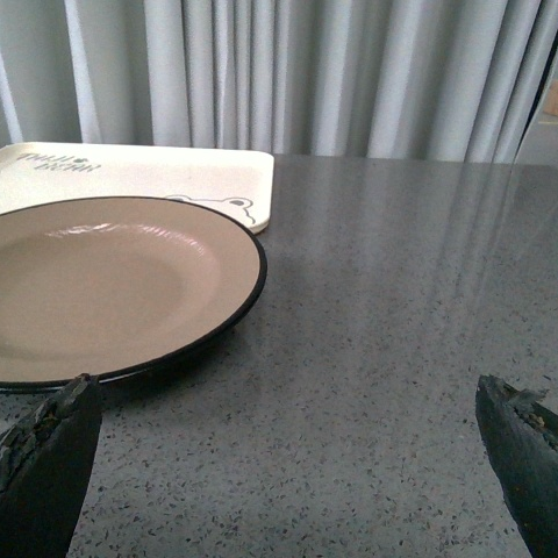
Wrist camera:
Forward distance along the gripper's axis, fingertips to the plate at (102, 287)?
20.1 centimeters

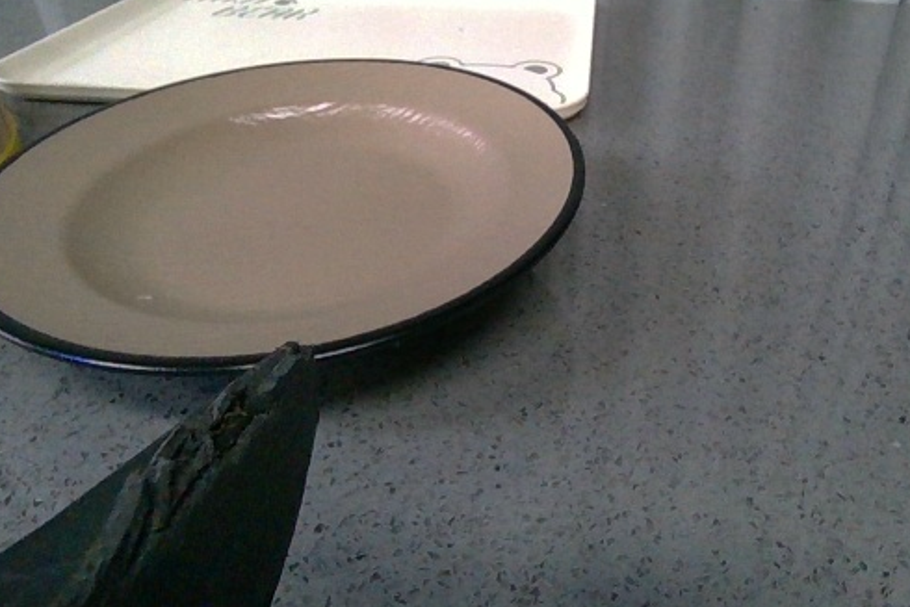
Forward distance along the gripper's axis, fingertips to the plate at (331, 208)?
19.9 centimeters

